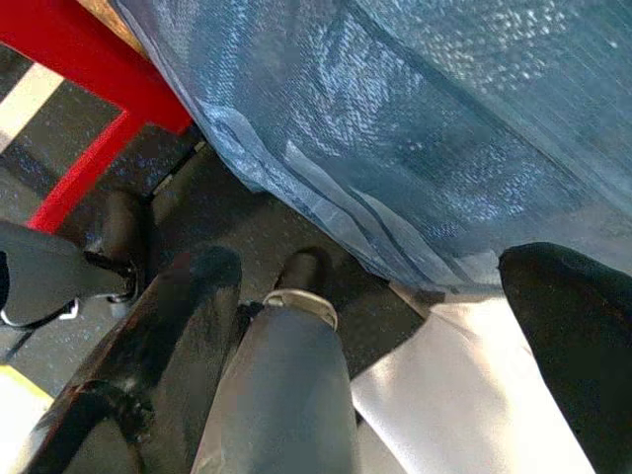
By what amount is the spot at 91,70 deeper than the spot at 219,315?
11.7 in
is the spot at 383,242 nearer to camera compared to the spot at 554,25
(Y/N)
N
Does the spot at 517,309 lie beyond 8.1 in of the camera? (Y/N)
N
Which one is farther, camera-wise: the spot at 518,50 or the spot at 606,394?
the spot at 518,50
Measure the spot at 383,242 to the spot at 554,25, straight line.
6.9 in
What's the spatial distance between the spot at 517,309 and the spot at 91,70?
16.6 in
